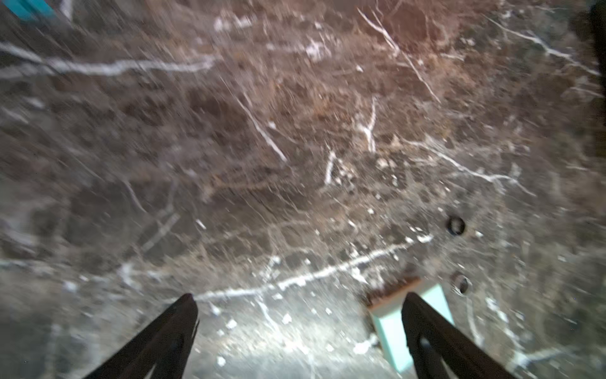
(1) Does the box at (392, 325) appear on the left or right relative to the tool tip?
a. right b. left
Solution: a. right
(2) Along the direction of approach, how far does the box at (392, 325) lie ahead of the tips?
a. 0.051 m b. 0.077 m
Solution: b. 0.077 m
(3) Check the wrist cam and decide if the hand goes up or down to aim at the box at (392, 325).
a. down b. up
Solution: a. down
